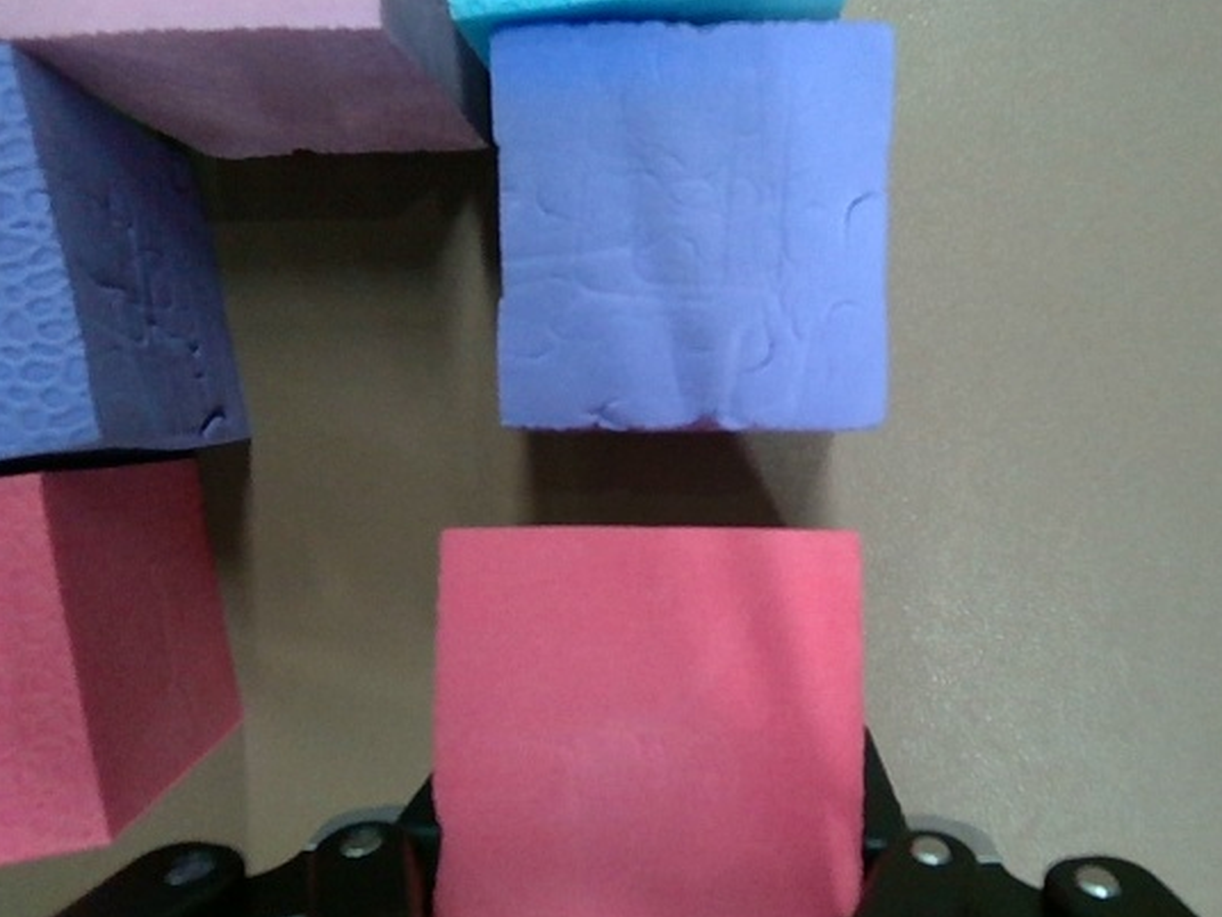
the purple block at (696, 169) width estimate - 5.7 centimetres
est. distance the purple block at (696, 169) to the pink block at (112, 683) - 12.6 centimetres
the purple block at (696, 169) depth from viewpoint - 13.0 centimetres
